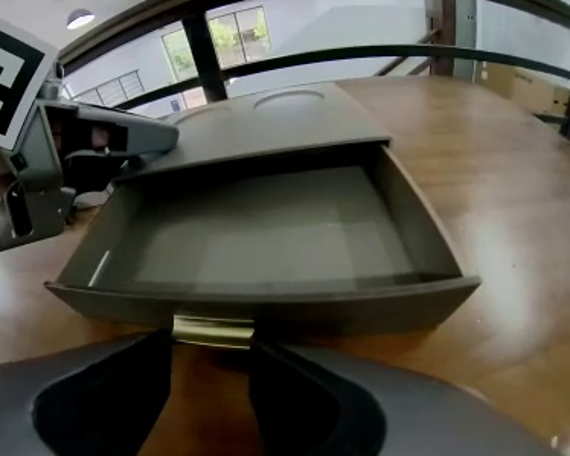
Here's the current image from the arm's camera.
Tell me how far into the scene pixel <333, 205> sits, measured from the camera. The camera is 0.179 m from pixel <333, 205>.
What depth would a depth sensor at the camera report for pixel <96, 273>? I'd estimate 0.145 m.
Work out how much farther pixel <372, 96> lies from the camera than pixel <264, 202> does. 0.218 m.
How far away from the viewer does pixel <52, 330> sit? It's 0.120 m away.
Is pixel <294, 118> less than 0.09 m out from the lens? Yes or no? no
